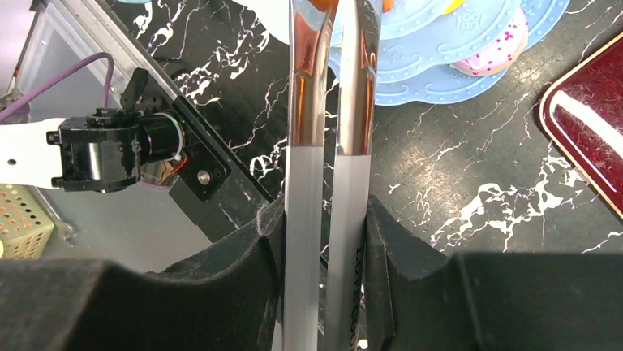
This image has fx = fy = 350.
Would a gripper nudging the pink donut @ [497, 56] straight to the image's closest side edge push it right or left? Right
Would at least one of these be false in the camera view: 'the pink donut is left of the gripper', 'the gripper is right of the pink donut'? Yes
